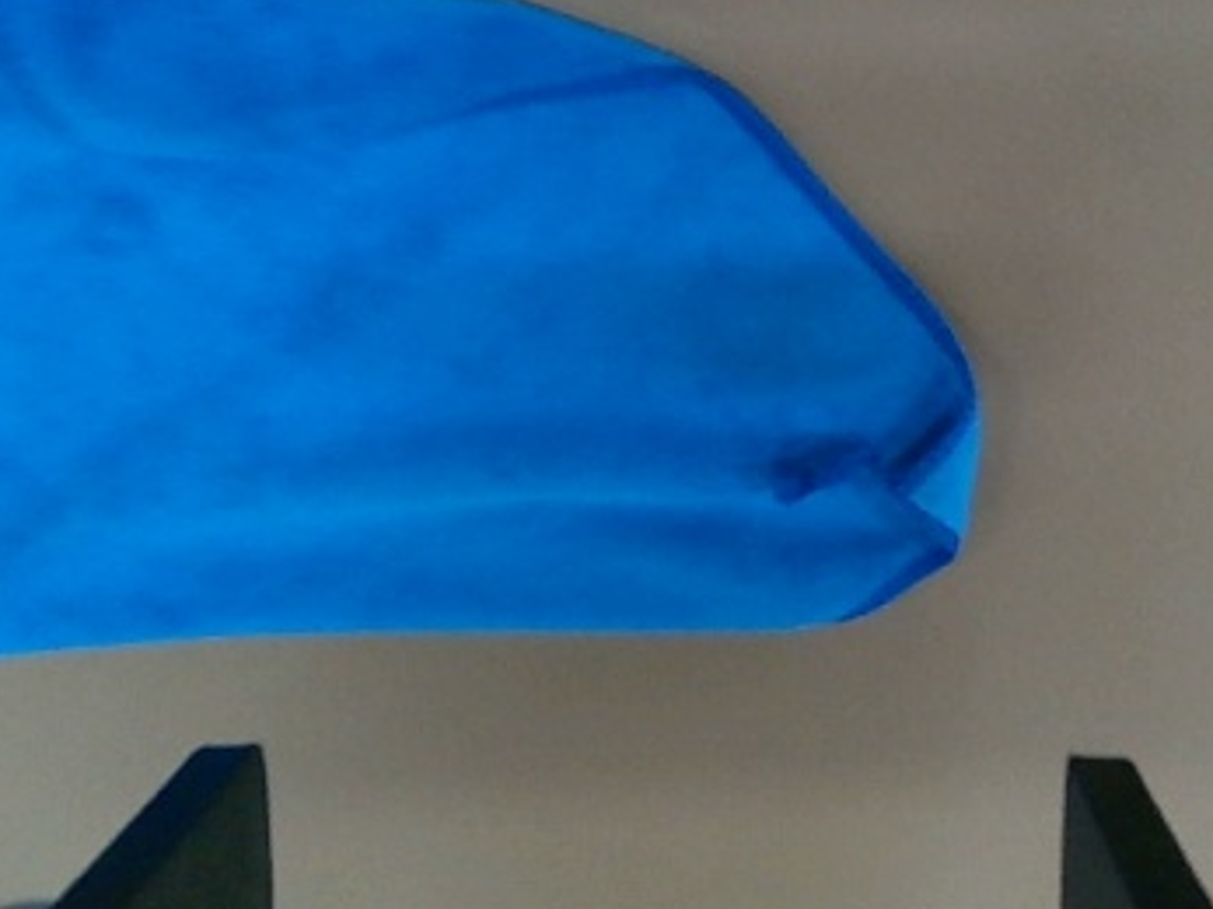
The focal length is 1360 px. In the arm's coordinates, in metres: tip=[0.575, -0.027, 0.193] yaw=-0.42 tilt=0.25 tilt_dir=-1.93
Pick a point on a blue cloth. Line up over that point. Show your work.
Blue cloth: at (141, 284)
Going straight down, the gripper lands at: (703, 259)
Gap right in the image: about -0.143 m
Gap up in the image: about -0.004 m
Image right, in the arm's axes = (cos(yaw), sin(yaw)) = (cos(-0.42), sin(-0.42)) = (0.913, -0.408)
Image up, in the arm's axes = (-sin(yaw), cos(yaw)) = (0.408, 0.913)
Move = gap right * image right + gap up * image up = -0.143 * (0.913, -0.408) + (-0.004) * (0.408, 0.913) = (-0.132, 0.055) m
Target = tip + move = (0.575, -0.027) + (-0.132, 0.055) = (0.443, 0.028) m
Distance to move = sqrt((-0.132)^2 + 0.055^2) = 0.143 m
Lined up already (within 0.02 m)? 0.143 >= 0.02, so no
